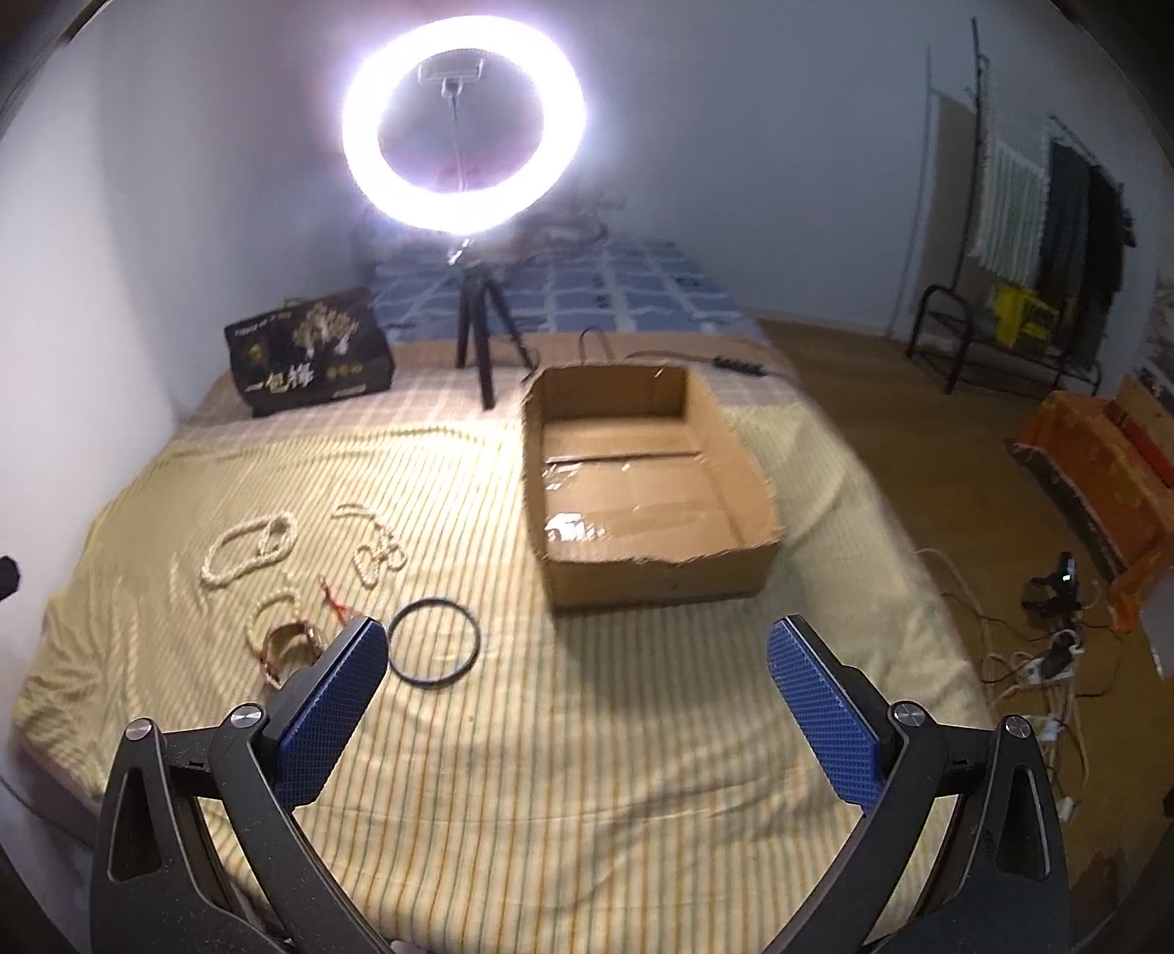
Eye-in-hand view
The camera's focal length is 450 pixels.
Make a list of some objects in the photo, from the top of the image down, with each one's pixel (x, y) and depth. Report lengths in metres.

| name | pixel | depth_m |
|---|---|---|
| brown cardboard box | [639, 488] | 0.400 |
| brown bracelet | [287, 648] | 0.276 |

